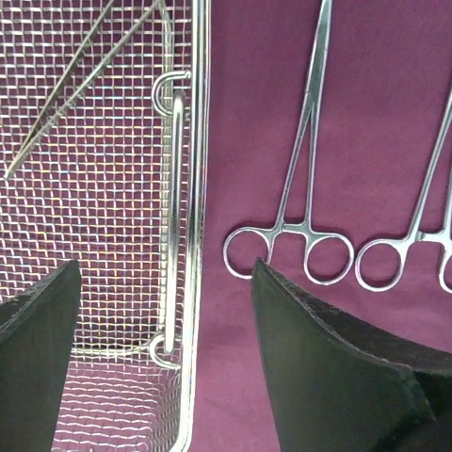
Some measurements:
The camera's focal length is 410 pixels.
<question>The instrument at (311, 107): left or right of the hand?</question>
<answer>right</answer>
<question>would 4.7 inches of forward travel leave the gripper short of the instrument at (311, 107)
Answer yes or no.</question>
<answer>no</answer>
